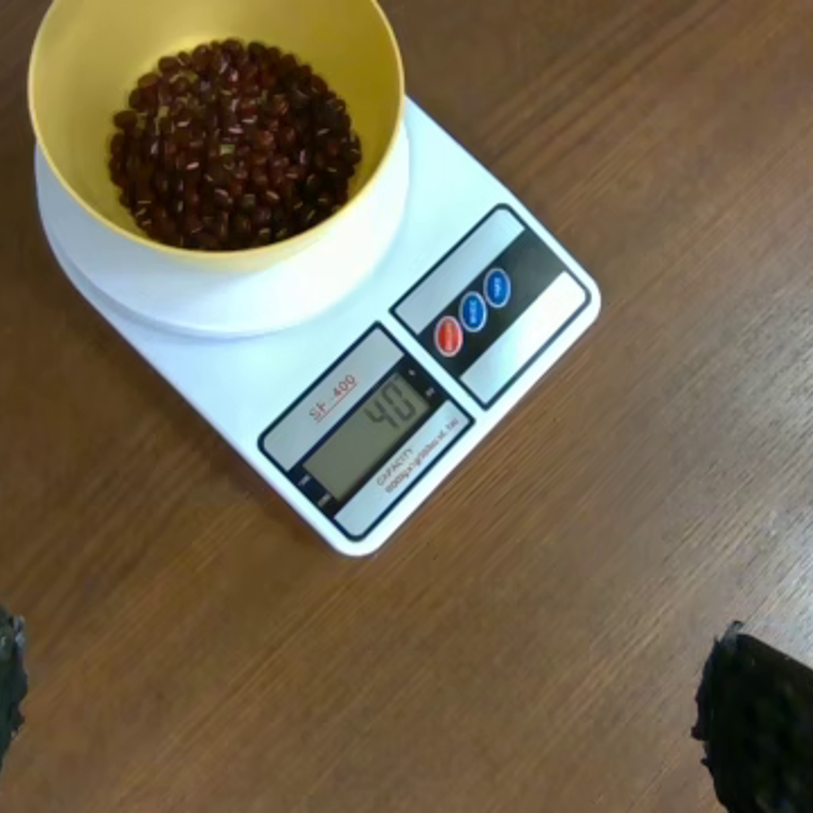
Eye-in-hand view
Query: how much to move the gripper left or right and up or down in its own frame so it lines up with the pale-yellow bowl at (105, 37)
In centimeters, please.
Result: Move 9.4cm left and 7.7cm up.
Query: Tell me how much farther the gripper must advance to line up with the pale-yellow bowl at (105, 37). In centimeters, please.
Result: Estimated 21.4cm.
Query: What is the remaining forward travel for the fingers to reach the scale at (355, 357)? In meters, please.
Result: About 0.195m, forward only.
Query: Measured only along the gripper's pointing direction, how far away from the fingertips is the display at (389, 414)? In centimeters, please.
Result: Roughly 18.6cm.
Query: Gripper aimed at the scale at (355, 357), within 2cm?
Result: Nope
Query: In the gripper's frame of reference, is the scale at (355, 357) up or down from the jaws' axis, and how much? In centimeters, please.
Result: Go 3.6cm down.
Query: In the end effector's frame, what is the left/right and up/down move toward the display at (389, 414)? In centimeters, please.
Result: The gripper should go 0.6cm right and 5.6cm down.
